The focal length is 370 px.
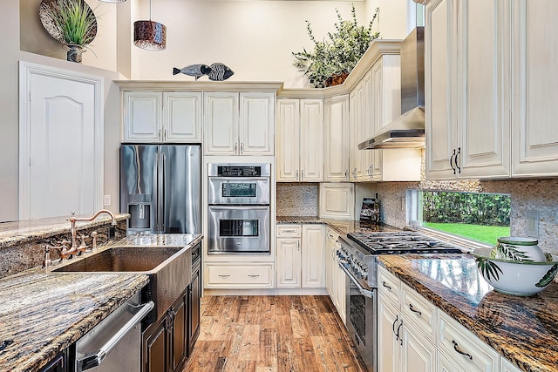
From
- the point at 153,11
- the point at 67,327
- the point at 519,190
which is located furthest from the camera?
the point at 153,11

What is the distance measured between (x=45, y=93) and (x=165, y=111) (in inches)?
47.1

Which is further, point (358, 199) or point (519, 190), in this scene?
point (358, 199)

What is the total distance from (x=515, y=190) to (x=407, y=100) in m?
1.12

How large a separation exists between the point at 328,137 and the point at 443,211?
6.25 ft

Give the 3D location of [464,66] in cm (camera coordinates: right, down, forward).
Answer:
(86, -55, 171)

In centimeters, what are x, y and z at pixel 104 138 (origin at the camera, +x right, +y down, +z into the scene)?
(-200, -55, 421)

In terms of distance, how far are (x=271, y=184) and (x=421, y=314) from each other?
9.55ft

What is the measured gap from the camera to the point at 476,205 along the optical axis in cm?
248

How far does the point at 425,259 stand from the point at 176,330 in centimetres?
155

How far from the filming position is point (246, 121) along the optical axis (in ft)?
14.4

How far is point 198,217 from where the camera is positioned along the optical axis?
425 cm

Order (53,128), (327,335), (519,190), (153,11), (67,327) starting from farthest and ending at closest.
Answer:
(153,11)
(53,128)
(327,335)
(519,190)
(67,327)

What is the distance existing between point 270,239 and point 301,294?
78cm

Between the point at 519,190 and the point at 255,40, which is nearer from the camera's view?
the point at 519,190

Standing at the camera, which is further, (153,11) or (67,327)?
(153,11)

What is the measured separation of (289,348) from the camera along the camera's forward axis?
299cm

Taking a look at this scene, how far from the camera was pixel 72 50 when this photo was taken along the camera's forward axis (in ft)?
13.3

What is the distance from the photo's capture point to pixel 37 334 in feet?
3.23

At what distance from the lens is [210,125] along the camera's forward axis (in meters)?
4.37

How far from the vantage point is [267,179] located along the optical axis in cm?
435

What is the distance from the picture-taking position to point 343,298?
325 cm

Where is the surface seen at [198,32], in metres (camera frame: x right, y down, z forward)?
(-1.09, -2.07, 4.98)
